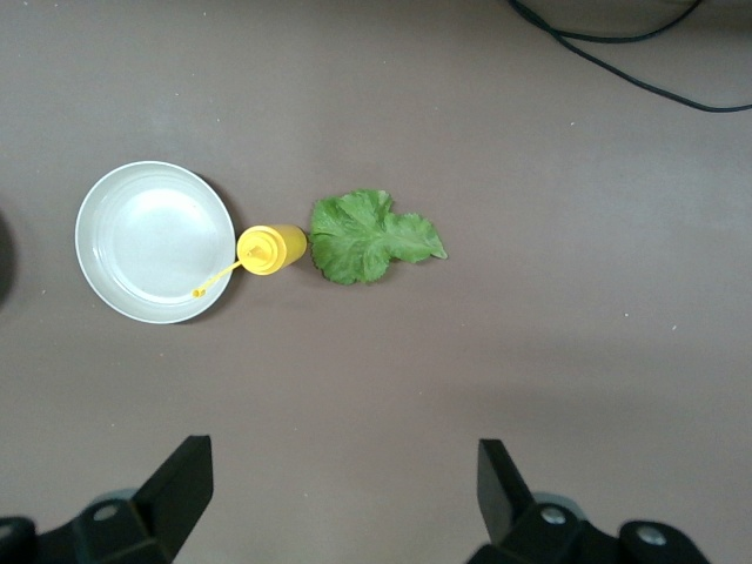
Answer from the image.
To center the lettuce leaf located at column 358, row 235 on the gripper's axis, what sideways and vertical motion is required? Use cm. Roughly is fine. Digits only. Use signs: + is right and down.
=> [-1, -7]
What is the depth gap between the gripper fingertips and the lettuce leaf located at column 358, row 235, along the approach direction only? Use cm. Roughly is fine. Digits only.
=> 41
